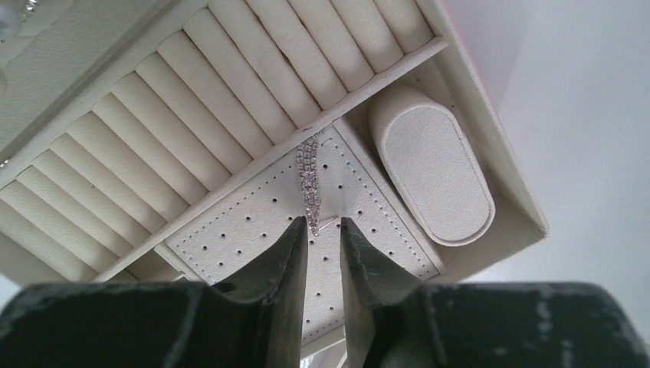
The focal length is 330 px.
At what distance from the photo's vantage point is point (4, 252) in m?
0.159

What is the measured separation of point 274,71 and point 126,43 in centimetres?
5.3

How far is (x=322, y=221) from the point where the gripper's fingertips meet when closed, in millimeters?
8

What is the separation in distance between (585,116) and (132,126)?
262 millimetres

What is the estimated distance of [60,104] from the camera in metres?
0.125

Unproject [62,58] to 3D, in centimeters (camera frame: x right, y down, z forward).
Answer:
(-9.6, -4.6, 11.9)

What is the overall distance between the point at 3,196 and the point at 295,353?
0.160 metres

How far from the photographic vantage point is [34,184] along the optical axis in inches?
6.08

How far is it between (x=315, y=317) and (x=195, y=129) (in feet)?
0.382

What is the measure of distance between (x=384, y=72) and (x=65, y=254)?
0.183 metres

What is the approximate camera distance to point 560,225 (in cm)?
24.7

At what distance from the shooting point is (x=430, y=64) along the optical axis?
15.7cm

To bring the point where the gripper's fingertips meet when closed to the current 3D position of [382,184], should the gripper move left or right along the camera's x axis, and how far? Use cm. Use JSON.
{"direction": "right", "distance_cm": 2.6}

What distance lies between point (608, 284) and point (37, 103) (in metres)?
0.394

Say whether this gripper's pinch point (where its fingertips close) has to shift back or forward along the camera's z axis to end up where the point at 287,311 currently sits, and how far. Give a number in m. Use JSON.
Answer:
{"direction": "back", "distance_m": 0.071}

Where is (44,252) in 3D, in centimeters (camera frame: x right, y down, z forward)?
(-14.4, 3.4, 16.6)

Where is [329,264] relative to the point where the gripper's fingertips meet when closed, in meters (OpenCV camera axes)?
(0.003, 0.022, 0.018)

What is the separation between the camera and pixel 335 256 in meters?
0.165

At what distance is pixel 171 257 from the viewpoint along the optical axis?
0.531 feet

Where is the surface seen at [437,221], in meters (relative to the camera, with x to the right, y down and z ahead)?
(0.049, 0.016, 0.146)

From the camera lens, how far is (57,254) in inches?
6.63

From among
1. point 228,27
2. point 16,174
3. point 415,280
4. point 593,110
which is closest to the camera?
point 415,280

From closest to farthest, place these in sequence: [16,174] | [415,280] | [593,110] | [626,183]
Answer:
[415,280], [16,174], [593,110], [626,183]

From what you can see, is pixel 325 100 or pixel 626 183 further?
pixel 626 183

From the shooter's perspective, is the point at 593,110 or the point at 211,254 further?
the point at 593,110

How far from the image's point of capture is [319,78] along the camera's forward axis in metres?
0.136

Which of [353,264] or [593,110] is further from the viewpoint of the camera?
[593,110]
